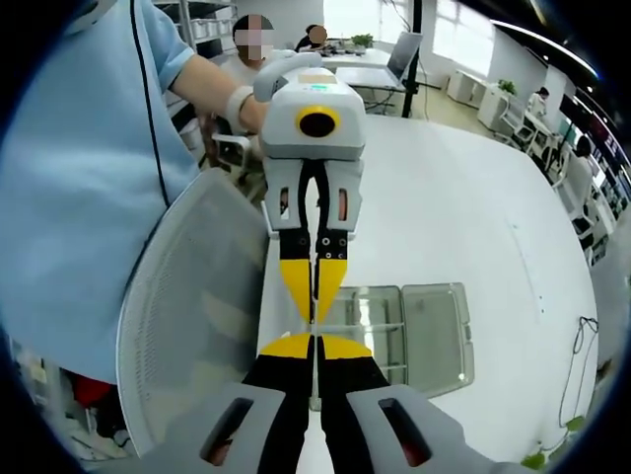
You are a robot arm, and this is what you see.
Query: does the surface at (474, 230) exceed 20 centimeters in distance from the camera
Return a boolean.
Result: true
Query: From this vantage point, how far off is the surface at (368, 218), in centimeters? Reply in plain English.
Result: The camera sees the surface at (368, 218) at a depth of 38.1 centimeters.
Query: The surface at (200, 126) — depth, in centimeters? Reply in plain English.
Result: From where the picture was taken, the surface at (200, 126) is about 101.4 centimeters away.
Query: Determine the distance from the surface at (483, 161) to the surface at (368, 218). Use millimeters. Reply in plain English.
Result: Going straight from the surface at (483, 161) to the surface at (368, 218) covers 536 millimeters.
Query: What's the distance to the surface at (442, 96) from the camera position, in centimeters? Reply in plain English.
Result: Relative to the camera, the surface at (442, 96) sits at a depth of 293.0 centimeters.
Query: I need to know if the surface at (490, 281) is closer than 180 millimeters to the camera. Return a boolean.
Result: false
